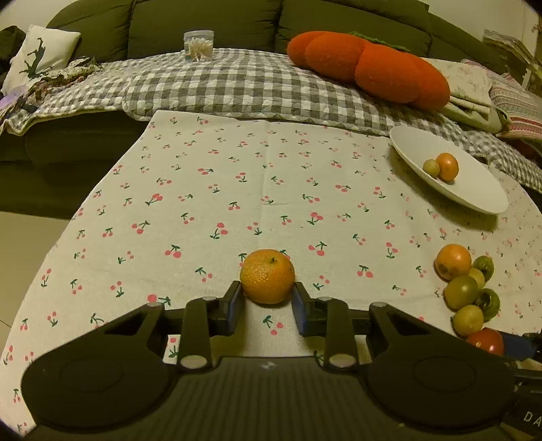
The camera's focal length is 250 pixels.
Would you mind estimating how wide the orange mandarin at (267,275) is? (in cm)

3.4 centimeters

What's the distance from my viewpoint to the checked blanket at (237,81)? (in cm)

35.7 centimeters

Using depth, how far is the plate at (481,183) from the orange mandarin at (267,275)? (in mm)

381 millimeters

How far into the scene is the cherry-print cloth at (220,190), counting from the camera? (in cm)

24.1 centimeters

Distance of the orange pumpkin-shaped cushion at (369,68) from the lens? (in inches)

13.0 inches

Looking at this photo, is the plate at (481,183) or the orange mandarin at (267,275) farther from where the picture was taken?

the plate

